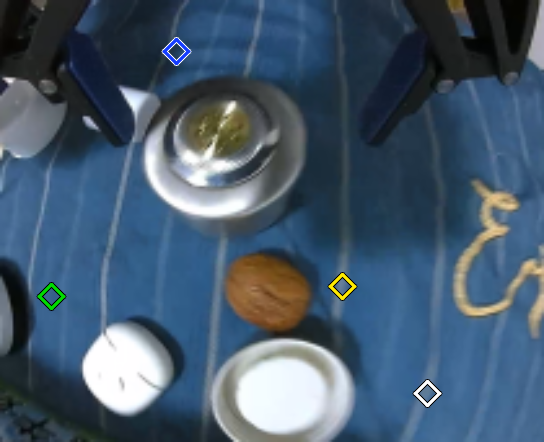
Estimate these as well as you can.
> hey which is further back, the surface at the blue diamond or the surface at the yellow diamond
The surface at the blue diamond is farther.
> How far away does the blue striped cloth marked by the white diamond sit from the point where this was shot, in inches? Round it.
Close to 5 in.
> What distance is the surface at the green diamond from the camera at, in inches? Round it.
Depth: 5 in.
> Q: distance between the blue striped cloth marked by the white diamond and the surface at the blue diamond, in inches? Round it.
About 11 in apart.
